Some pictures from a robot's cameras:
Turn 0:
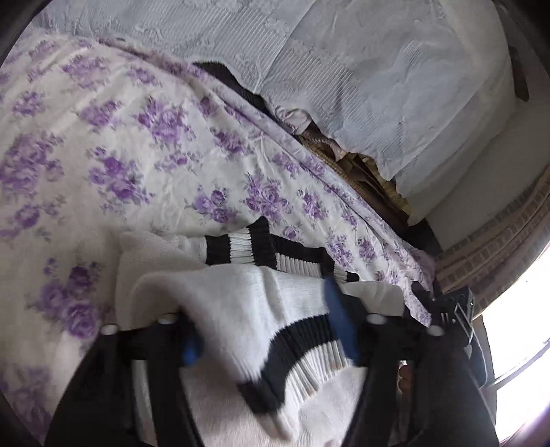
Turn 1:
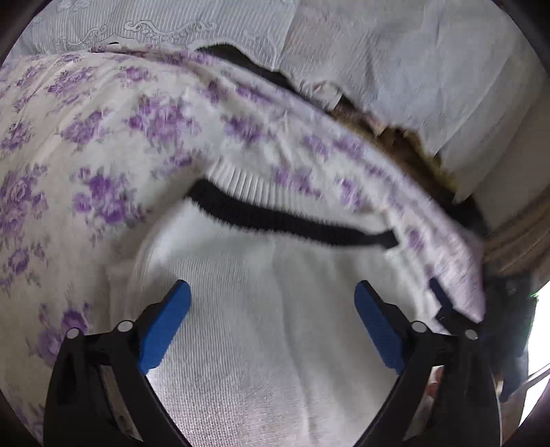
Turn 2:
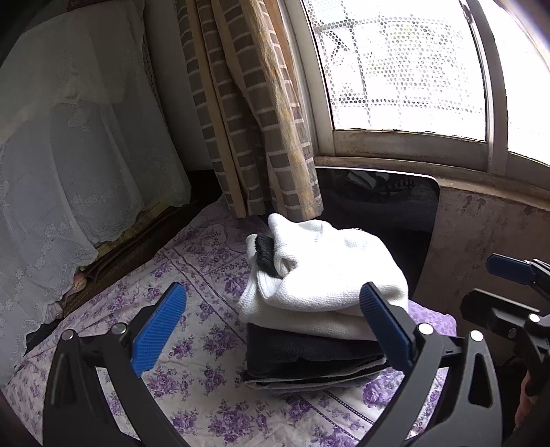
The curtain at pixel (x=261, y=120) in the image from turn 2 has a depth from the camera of 14.4 inches.
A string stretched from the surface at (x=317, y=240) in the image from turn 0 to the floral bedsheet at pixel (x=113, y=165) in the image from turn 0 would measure 10.7 inches.
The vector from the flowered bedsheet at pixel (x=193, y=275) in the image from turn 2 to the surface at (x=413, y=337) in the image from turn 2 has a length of 19.7 inches.
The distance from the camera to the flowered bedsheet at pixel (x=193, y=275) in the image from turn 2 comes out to 19.1 inches.
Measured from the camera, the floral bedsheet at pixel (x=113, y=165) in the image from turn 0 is 5.1 inches away.
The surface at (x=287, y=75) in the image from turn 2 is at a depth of 13.1 inches.
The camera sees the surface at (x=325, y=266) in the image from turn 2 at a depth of 7.8 inches.
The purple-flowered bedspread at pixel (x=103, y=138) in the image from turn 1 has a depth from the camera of 4.8 inches.
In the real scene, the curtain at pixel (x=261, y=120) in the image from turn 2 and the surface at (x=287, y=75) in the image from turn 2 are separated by 4.3 inches, point to point.
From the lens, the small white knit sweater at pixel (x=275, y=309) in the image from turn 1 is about 5.4 inches away.
